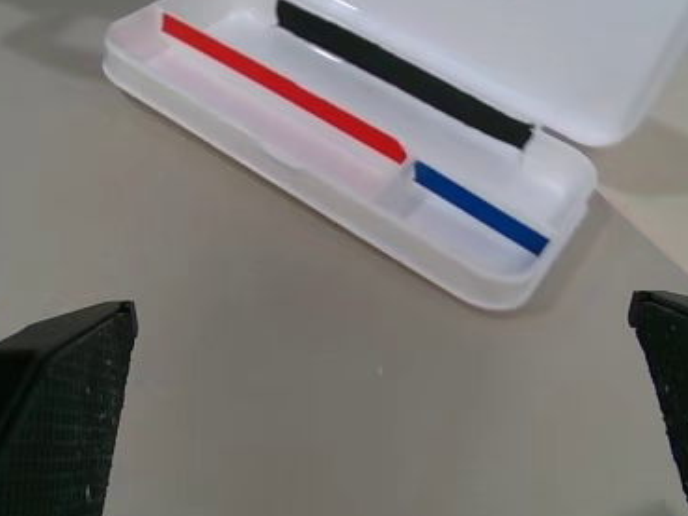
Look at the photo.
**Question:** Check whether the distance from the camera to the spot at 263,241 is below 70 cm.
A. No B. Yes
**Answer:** B. Yes

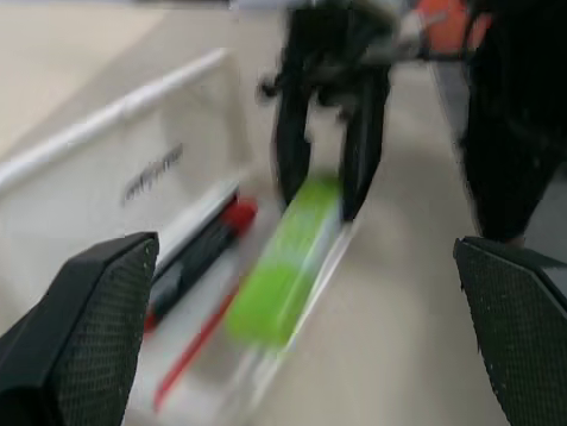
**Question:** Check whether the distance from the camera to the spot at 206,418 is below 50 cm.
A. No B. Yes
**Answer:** B. Yes

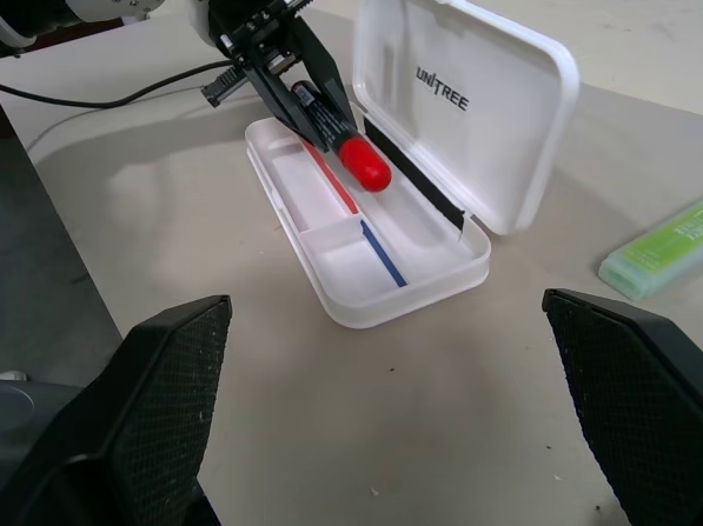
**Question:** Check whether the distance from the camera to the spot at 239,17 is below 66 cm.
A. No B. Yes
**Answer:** B. Yes

